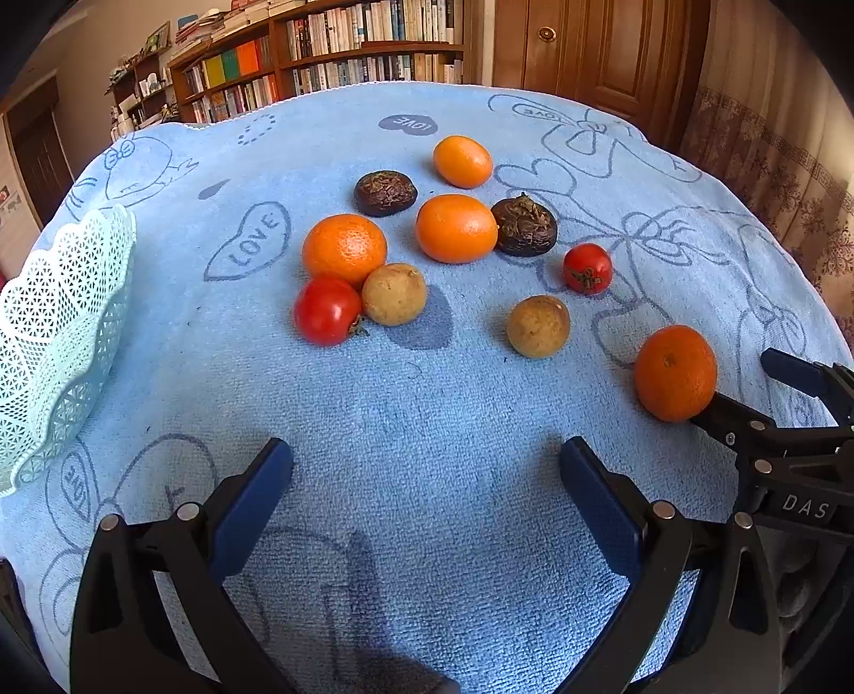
To get the blue towel at [428, 536] to the red tomato at [327, 307], which way does it have to go in the frame: down or up?
Answer: up
I need to know whether the red tomato at [327, 307] is narrow enough for fingers that open to 5 centimeters. Is it?
Answer: yep
